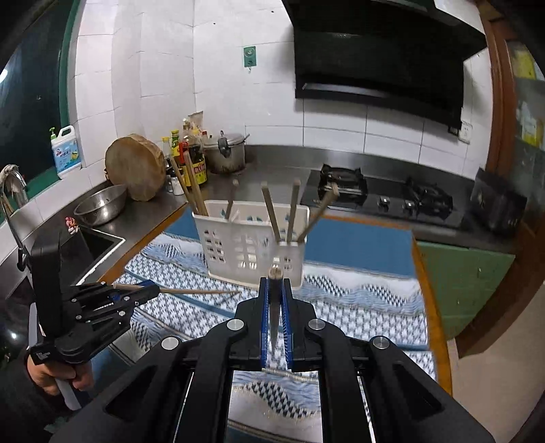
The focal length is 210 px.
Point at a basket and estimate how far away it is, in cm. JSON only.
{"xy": [241, 249], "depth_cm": 35.1}
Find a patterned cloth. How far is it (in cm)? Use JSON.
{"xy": [368, 305], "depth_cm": 33.4}
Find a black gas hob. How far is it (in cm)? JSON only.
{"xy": [392, 205], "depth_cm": 72.5}
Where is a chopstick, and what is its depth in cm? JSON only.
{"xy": [332, 196], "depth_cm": 22.3}
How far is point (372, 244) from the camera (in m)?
0.47
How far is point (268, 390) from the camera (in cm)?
23.0
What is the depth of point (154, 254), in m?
0.48
